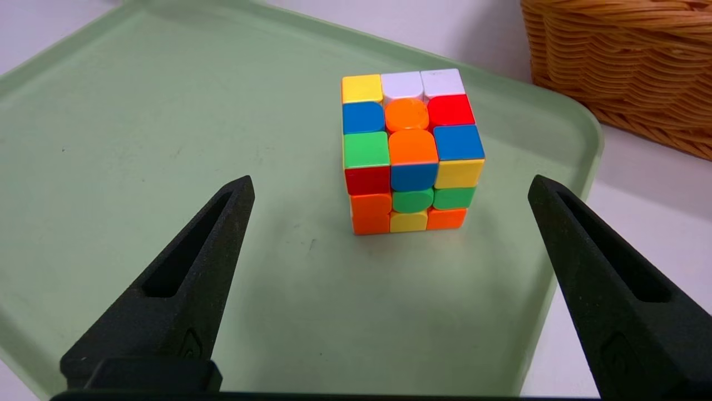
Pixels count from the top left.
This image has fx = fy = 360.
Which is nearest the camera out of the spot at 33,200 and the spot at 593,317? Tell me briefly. Pretty sure it's the spot at 593,317.
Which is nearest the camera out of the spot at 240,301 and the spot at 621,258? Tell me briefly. Pretty sure it's the spot at 621,258.
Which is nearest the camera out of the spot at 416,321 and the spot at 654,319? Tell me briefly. Pretty sure it's the spot at 654,319.
